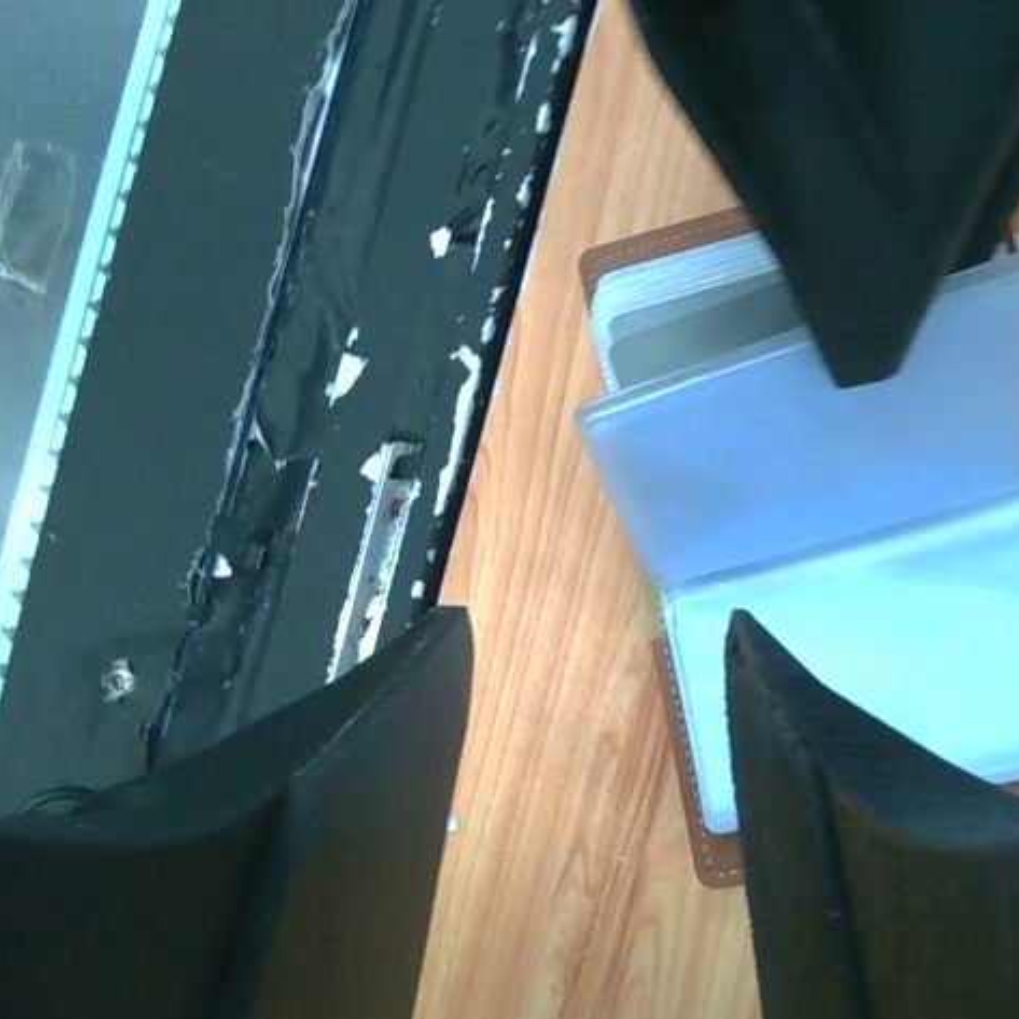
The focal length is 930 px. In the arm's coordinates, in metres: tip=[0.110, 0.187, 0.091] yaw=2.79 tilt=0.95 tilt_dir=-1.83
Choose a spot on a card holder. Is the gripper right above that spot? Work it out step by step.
Card holder: at (858, 511)
Going straight down, the gripper lands at: (646, 616)
Offset right in the picture ≈ 0.049 m
Offset up in the picture ≈ 0.023 m
Picture right, in the arm's axes = (cos(yaw), sin(yaw)) = (cos(2.79), sin(2.79)) = (-0.939, 0.344)
Picture up, in the arm's axes = (-sin(yaw), cos(yaw)) = (-0.344, -0.939)
Move = offset right × picture right + offset up × picture up = 0.049 × (-0.939, 0.344) + 0.023 × (-0.344, -0.939) = (-0.054, -0.005) m
Goal = tip + move = (0.110, 0.187) + (-0.054, -0.005) = (0.056, 0.182) m
Distance to move = √((-0.054)² + (-0.005)²) = 0.054 m
Lined up (within 0.02 m)? 0.054 ≥ 0.02, so no
